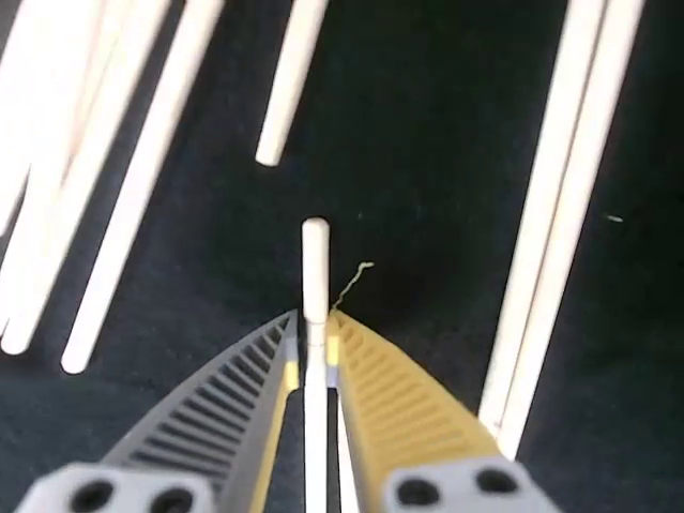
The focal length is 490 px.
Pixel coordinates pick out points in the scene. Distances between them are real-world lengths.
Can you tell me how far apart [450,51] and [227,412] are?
83mm

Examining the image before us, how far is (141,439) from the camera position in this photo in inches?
3.25

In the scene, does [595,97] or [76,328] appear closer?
[595,97]

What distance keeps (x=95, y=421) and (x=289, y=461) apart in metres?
0.056

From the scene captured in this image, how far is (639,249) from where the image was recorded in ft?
0.370

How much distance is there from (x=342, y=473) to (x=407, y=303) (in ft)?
0.199

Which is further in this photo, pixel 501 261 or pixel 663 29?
pixel 501 261

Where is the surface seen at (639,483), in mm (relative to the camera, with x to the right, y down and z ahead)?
(83, 64, 139)

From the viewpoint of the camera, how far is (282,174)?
0.109 metres

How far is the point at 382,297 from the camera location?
0.121 metres

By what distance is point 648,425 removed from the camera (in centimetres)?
13.2

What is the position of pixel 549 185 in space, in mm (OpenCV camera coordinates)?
(46, -16, 108)

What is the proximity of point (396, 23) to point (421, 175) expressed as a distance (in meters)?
0.031

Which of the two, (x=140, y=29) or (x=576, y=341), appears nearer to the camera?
(x=140, y=29)

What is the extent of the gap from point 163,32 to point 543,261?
0.319ft

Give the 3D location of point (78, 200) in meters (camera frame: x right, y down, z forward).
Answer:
(-0.062, -0.013, 0.113)

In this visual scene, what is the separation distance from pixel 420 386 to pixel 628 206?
0.061 metres

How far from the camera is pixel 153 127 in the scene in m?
0.106

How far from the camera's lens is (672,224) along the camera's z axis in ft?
0.361

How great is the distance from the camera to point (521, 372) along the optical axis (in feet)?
0.417

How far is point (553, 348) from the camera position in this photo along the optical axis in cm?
12.4
